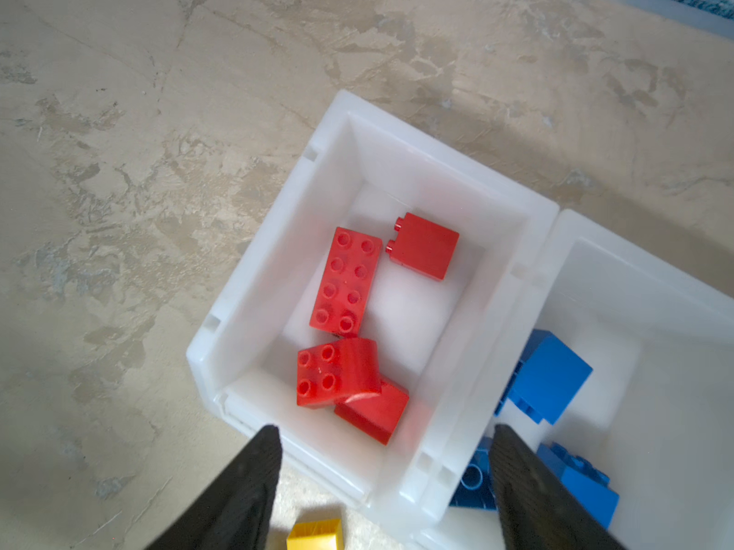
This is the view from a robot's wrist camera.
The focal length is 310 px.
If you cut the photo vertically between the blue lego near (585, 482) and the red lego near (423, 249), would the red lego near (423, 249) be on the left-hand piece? yes
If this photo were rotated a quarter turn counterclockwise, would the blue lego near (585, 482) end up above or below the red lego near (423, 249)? above
